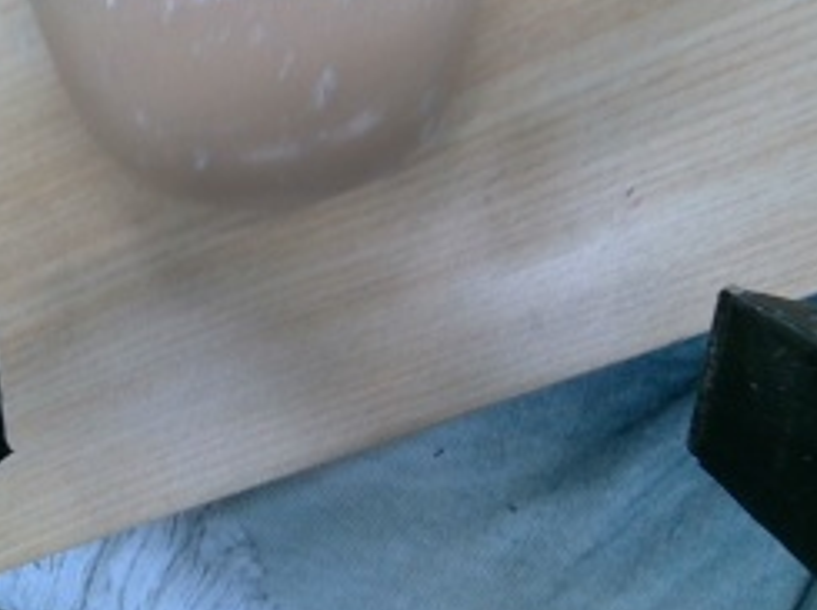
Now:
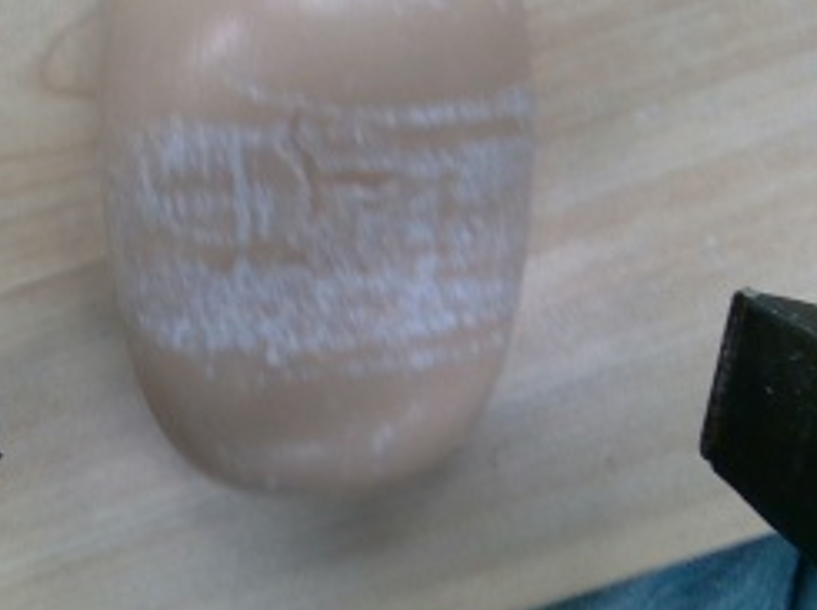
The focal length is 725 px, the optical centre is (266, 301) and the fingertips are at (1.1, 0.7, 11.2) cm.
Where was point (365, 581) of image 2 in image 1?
[348, 351]
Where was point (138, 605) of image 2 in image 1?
[101, 379]
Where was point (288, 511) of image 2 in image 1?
[260, 263]
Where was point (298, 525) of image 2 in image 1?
[268, 280]
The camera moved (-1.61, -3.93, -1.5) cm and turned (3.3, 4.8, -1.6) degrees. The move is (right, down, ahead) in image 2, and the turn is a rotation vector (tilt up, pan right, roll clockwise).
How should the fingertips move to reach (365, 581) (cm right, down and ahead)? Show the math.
In image 1: (348, 351)
Lens distortion: small
Corrected for the turn = (348, 351) rotated by (-3.3, -4.8, 1.6) degrees = (285, 394)
Disparity in y = 394 - 581 = -187 px
Pixels from centre = 394 - 301 = 93 px
Depth = (focal length · move down - pixels from centre · move ahead) / disparity = (725 · (-3.93) - 93 · (-1.5)) / (-187) = (-2849.25 - (-139.5)) / (-187) = -2709.75 / (-187) = 14.5 cm
Right of the camera = (x - centre x) · depth / focal length = (365 - 266) · 14.5 / 725 = 2.0 cm
Down from the camera = (y - centre y) · depth / focal length = (581 - 301) · 14.5 / 725 = 5.6 cm
Offset = (right, down, depth) - fingertips = (2.0, 5.6, 14.5) - (1.1, 0.7, 11.2) = (0.9, 4.9, 3.3) cm
Would closing now pinch that exact spot? no
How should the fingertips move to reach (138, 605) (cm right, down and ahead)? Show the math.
In image 1: (101, 379)
Lens distortion: small
Corrected for the turn = (101, 379) rotated by (-3.3, -4.8, 1.6) degrees = (31, 418)
Disparity in y = 418 - 605 = -187 px
Pixels from centre = 418 - 301 = 117 px
Depth = (focal length · move down - pixels from centre · move ahead) / disparity = (725 · (-3.93) - 117 · (-1.5)) / (-187) = (-2849.25 - (-175.5)) / (-187) = -2673.75 / (-187) = 14.3 cm
Right of the camera = (x - centre x) · depth / focal length = (138 - 266) · 14.3 / 725 = -2.5 cm
Down from the camera = (y - centre y) · depth / focal length = (605 - 301) · 14.3 / 725 = 6.0 cm
Offset = (right, down, depth) - fingertips = (-2.5, 6.0, 14.3) - (1.1, 0.7, 11.2) = (-3.6, 5.3, 3.1) cm
Would closing now pinch that exact spot? no
